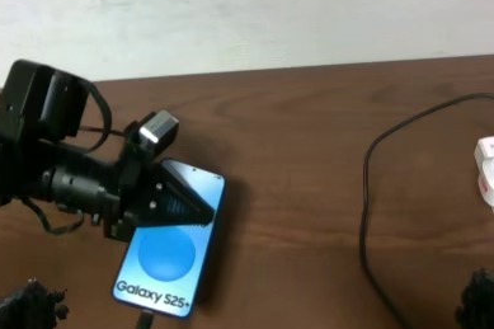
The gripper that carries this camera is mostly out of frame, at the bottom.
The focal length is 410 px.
<question>How far does the arm still need to advance before the fingertips are even with the phone?
[A] 0.14 metres
[B] 0.25 metres
[C] 0.47 metres
[D] 0.07 metres</question>
<answer>[B] 0.25 metres</answer>
<question>Tell me the sideways offset of the phone relative to the end effector.
[A] right: 0.08 metres
[B] left: 0.08 metres</question>
<answer>[B] left: 0.08 metres</answer>
